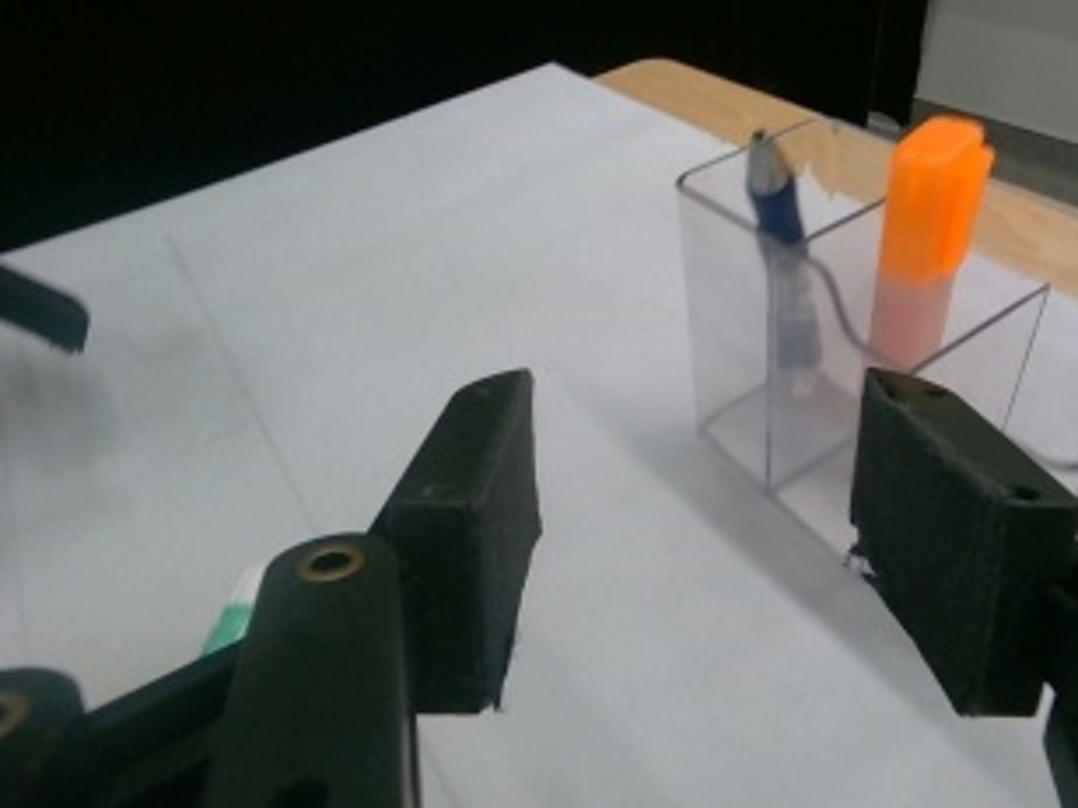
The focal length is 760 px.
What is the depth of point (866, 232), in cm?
20.8
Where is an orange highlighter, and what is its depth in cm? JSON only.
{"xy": [943, 155], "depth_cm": 17.8}
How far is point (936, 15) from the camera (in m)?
1.65
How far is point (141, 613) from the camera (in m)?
0.25
